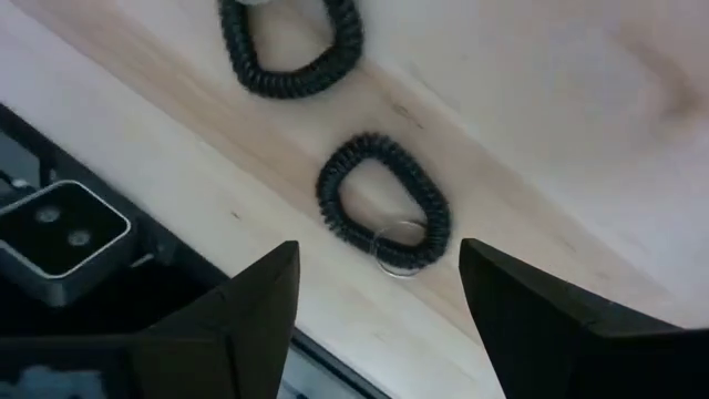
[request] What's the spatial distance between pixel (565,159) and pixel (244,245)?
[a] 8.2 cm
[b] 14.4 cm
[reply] b
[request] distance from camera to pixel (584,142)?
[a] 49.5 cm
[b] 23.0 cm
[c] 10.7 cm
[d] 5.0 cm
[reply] c
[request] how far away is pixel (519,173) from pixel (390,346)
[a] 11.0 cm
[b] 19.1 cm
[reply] a
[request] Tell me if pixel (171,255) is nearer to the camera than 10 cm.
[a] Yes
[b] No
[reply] b
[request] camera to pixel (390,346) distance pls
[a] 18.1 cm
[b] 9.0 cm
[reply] a
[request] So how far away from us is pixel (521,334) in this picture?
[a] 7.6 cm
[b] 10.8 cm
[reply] a
